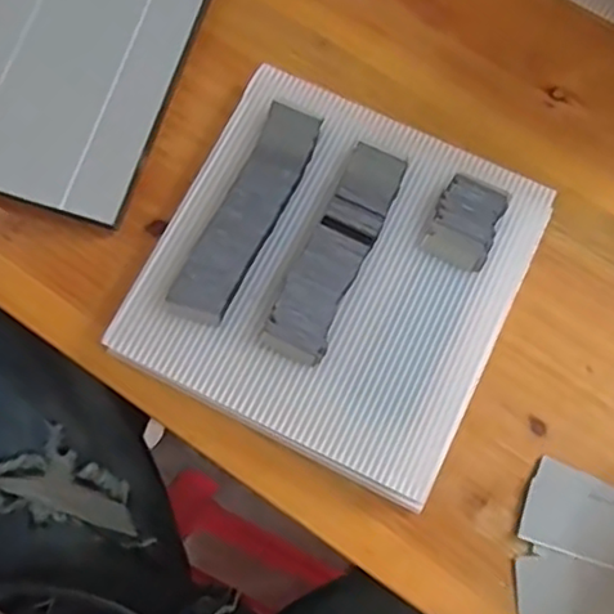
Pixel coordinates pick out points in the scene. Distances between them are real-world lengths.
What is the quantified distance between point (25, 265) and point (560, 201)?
266 mm

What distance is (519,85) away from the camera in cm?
37.4

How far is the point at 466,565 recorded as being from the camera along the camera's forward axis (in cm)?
32.9

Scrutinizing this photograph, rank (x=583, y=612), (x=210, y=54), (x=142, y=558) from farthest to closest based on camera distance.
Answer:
(x=142, y=558) > (x=210, y=54) > (x=583, y=612)

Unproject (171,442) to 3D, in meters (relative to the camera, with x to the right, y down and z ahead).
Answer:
(-0.201, 0.200, 1.114)

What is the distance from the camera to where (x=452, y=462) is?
33.4 centimetres

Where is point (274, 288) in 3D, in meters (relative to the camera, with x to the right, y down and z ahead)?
(-0.015, -0.008, 0.335)

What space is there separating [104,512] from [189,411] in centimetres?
29.7

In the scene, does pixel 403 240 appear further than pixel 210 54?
No

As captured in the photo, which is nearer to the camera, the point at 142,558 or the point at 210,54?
the point at 210,54

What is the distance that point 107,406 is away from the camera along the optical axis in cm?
62.4

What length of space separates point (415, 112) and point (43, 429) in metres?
0.402

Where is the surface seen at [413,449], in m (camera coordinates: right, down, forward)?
(0.047, 0.063, 0.327)

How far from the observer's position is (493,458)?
336 millimetres

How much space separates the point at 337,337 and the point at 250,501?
79.1cm

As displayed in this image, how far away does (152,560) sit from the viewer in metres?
0.593

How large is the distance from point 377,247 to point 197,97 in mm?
126

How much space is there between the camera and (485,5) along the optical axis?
1.261 feet

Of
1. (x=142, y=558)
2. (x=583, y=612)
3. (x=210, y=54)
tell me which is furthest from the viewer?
(x=142, y=558)

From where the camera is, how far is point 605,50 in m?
0.374

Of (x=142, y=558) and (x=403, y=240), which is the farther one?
(x=142, y=558)

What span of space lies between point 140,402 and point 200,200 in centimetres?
9.9

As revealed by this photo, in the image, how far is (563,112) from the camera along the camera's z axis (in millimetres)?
368
